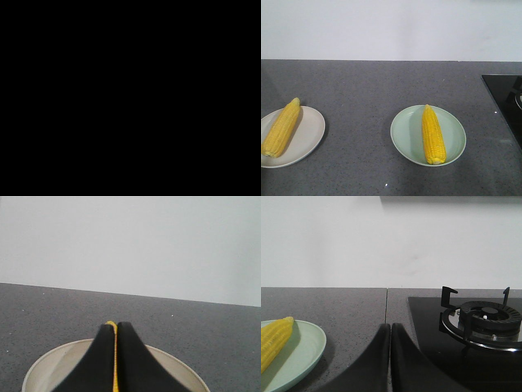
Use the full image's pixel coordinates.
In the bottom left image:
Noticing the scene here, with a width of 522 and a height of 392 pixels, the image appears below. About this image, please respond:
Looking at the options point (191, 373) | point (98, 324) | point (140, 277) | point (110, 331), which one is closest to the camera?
point (110, 331)

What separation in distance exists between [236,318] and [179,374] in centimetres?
30.2

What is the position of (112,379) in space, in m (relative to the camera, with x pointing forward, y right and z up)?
(0.076, -0.005, -0.023)

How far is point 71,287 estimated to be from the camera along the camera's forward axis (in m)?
0.67

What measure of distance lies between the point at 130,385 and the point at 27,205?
0.61 m

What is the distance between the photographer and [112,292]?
684mm

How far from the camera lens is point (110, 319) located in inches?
20.67

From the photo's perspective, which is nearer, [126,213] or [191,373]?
[191,373]

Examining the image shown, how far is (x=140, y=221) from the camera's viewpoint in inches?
24.96

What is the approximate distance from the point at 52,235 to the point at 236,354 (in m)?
0.45

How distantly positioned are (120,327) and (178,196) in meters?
0.58

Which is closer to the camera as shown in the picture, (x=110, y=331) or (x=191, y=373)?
(x=110, y=331)

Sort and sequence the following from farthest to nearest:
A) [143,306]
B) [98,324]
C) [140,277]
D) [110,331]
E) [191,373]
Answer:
[140,277], [143,306], [98,324], [191,373], [110,331]

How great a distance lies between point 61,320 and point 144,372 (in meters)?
0.44

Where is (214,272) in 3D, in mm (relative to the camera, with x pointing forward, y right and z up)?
(699, 209, 55)

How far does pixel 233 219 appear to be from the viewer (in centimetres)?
65.7

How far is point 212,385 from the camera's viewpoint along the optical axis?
381 millimetres

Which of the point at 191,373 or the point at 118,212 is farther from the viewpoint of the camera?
the point at 118,212

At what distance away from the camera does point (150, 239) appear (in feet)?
2.13

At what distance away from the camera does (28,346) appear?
39.8 cm

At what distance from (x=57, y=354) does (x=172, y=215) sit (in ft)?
1.43

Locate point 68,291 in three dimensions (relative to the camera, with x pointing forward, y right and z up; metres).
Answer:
(0.627, -0.144, 0.005)

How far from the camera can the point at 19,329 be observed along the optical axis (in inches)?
17.41
